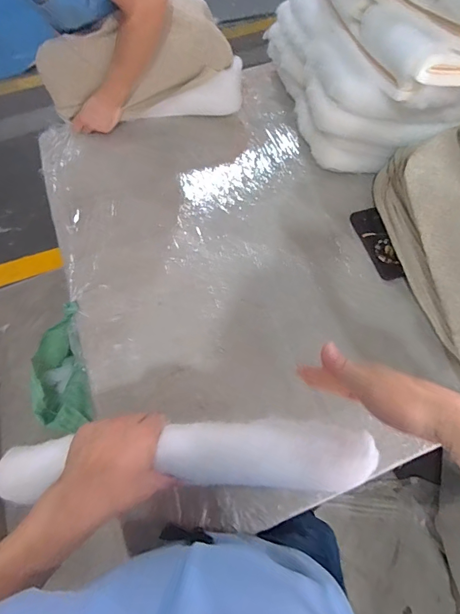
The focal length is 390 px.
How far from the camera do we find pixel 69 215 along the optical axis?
2.779ft

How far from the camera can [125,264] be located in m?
0.791

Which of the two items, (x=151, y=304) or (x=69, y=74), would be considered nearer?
(x=151, y=304)

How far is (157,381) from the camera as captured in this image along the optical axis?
0.703 m

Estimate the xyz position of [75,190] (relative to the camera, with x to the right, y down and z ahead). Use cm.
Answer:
(-36.3, -27.5, 87.7)

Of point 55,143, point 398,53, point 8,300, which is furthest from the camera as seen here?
point 8,300

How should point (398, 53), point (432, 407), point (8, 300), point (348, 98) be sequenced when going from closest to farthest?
1. point (432, 407)
2. point (398, 53)
3. point (348, 98)
4. point (8, 300)

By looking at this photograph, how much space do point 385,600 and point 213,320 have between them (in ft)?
3.415

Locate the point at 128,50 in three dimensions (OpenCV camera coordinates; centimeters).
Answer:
(-21.8, -54.7, 77.4)

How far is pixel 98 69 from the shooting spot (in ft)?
2.768

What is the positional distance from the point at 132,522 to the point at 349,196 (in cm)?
74.4

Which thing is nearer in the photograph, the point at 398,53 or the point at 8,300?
the point at 398,53

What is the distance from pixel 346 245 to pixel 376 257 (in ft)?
0.207

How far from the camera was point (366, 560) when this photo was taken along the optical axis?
4.124 feet

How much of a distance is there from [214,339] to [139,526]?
0.314 metres

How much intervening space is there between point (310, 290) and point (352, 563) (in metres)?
0.959

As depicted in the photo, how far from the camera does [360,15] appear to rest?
2.193 feet

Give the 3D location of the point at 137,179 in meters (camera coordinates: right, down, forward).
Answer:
(-0.223, -0.308, 0.902)

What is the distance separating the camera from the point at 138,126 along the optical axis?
0.937 metres

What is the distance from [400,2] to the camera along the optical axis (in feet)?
1.986

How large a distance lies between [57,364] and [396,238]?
2.483 feet

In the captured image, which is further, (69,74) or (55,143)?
(55,143)

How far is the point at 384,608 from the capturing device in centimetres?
121.0
